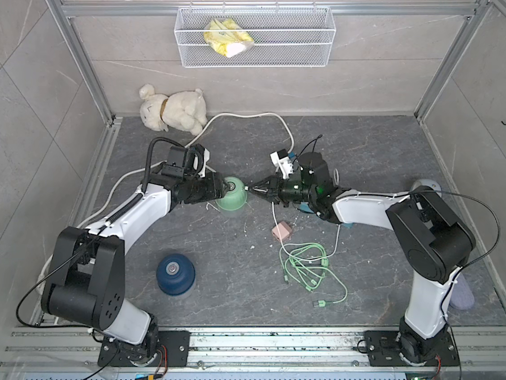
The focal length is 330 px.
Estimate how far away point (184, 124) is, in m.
1.10
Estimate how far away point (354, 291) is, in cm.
83.3
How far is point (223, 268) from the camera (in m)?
0.87
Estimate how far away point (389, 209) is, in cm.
53.8
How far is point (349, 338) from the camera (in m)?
0.77
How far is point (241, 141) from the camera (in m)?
1.15
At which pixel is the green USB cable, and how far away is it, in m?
(306, 262), 0.880 m
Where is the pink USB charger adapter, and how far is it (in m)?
(282, 230), 0.915 m
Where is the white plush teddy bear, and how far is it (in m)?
(182, 110), 1.110 m
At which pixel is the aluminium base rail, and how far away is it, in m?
(499, 347), 0.763 m
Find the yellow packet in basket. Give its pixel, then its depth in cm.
(225, 35), 87.0 cm
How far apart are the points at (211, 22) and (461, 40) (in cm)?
76.4
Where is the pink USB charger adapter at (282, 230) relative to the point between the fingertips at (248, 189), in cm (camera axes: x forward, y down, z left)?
2.5, 11.9, -9.4
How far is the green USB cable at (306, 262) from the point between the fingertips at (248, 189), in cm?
25.0
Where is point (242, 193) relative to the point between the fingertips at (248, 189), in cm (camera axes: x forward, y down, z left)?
0.4, 1.2, 1.8
